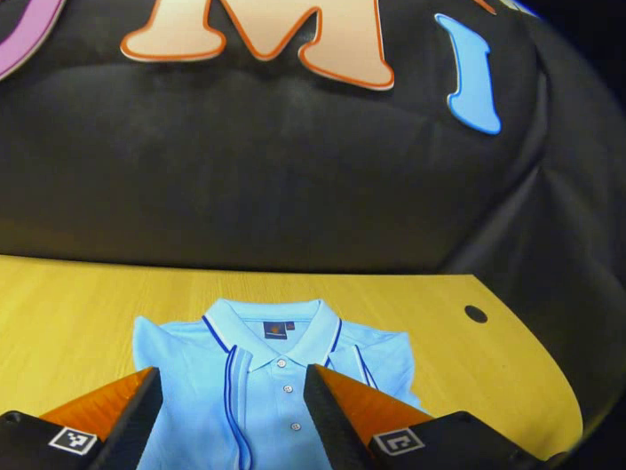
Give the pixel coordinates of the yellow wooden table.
(42,322)

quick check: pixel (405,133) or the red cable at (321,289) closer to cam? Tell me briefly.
I'd need a view that shows the red cable, and this one doesn't.

